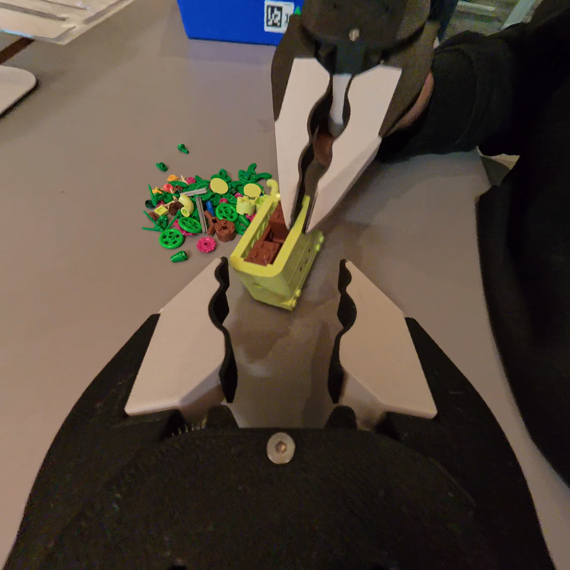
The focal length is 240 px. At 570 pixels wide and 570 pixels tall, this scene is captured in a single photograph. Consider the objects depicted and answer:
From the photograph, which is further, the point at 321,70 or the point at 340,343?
the point at 321,70

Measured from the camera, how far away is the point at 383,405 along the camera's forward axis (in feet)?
0.204

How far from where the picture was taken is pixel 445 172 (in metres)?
0.269

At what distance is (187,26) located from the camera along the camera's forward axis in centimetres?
34.1

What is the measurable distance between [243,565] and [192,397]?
3.5 cm

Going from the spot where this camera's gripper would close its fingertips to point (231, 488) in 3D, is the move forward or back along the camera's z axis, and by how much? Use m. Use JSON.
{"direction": "back", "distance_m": 0.108}

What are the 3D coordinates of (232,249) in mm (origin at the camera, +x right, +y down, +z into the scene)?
(-43, -29, 198)

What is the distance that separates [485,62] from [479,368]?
288mm

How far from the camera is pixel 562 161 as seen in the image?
183mm

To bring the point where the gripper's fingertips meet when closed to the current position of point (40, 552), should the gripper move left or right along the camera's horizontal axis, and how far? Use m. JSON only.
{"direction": "left", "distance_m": 0.041}

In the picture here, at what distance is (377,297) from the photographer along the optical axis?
0.332 feet

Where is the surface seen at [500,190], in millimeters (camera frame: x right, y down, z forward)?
(213, -93, 235)

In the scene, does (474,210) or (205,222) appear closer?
(205,222)

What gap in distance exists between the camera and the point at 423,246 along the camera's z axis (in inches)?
8.60

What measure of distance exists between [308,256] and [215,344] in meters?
0.103

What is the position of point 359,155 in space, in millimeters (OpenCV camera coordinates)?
(41, -72, 132)

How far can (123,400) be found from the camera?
0.063m

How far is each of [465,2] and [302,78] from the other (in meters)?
4.544

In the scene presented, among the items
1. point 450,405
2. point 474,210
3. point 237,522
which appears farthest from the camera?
point 474,210

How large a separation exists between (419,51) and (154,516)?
216mm

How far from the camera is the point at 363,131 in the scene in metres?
0.133

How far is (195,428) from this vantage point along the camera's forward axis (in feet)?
0.219

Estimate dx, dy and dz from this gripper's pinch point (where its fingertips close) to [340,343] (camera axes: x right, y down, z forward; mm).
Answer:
(19, 34, -73)

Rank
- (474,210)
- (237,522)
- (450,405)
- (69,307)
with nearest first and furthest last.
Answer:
(237,522) → (450,405) → (69,307) → (474,210)

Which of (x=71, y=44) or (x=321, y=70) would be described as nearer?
(x=321, y=70)

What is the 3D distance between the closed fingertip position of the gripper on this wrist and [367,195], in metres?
0.144

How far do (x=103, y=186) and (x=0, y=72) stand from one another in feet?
0.732
